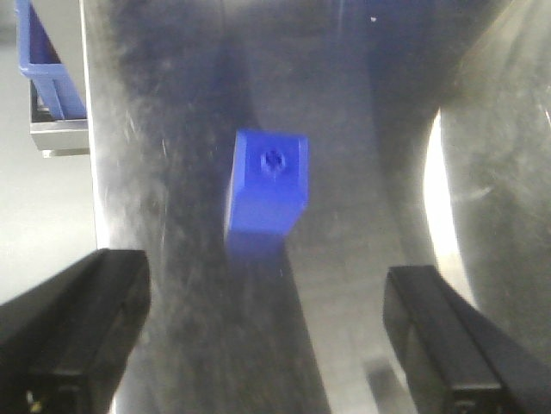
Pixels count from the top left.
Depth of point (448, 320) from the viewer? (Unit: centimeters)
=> Depth: 8.8 centimeters.
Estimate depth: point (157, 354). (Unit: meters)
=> It's about 0.272 meters away.
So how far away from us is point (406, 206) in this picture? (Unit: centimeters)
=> Somewhere near 32.8 centimeters.
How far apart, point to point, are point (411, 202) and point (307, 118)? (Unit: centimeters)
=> I get 10.4 centimeters.
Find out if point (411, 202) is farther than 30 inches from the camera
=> no
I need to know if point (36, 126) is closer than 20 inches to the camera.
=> no
